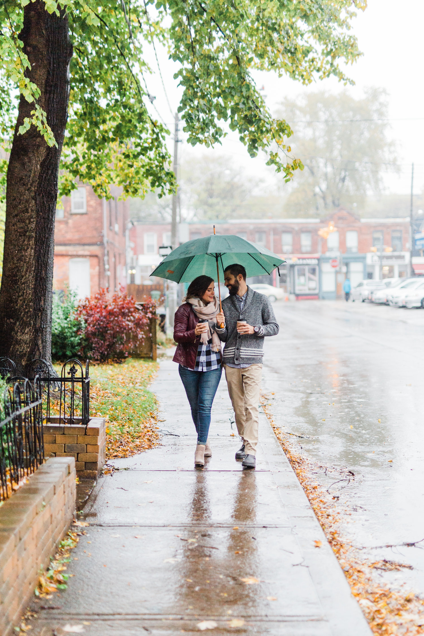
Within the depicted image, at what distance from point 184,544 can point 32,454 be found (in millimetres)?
1225

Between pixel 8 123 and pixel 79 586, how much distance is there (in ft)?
41.5

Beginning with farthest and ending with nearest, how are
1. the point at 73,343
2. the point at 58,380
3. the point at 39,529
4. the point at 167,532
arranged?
the point at 73,343, the point at 58,380, the point at 167,532, the point at 39,529

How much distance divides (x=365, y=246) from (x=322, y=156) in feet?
36.0

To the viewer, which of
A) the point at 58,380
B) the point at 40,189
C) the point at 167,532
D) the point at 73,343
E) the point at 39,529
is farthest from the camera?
the point at 73,343

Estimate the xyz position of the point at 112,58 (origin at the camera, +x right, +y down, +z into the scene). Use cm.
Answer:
(-158, -412, 930)

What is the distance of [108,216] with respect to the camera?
32250 mm

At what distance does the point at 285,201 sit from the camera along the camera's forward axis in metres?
74.9

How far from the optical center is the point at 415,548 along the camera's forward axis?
3.89 metres

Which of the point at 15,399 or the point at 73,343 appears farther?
the point at 73,343

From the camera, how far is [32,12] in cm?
722

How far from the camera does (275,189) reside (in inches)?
3056

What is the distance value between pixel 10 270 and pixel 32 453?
370 cm

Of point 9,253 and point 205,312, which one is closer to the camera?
point 205,312

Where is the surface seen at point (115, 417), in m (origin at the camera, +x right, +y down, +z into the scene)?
(-1.14, 1.17, 6.88)

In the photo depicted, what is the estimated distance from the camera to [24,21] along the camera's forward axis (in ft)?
24.1

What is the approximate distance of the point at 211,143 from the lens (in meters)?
9.21

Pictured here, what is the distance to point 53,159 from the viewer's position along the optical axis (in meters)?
7.26

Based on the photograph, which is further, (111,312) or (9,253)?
(111,312)

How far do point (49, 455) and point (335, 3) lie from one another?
8.84m

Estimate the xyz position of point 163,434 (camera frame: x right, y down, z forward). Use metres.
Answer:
(-0.57, 1.36, 6.85)

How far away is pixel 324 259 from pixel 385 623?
59.1 m

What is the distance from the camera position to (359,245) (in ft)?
206
